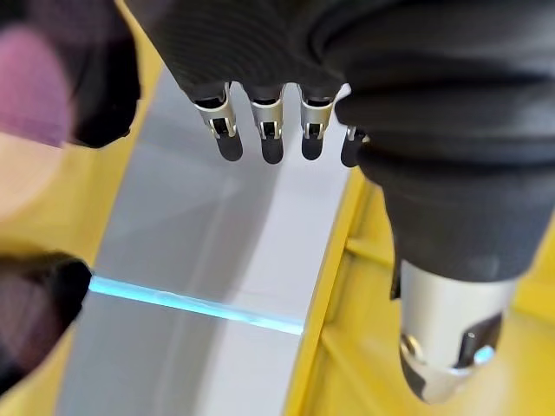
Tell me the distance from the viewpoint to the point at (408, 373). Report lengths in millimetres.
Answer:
89
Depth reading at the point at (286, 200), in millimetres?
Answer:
758
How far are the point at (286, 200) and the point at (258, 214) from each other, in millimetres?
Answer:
87
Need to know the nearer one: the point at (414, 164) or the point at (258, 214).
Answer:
point at (414, 164)
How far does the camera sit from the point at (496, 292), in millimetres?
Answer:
66
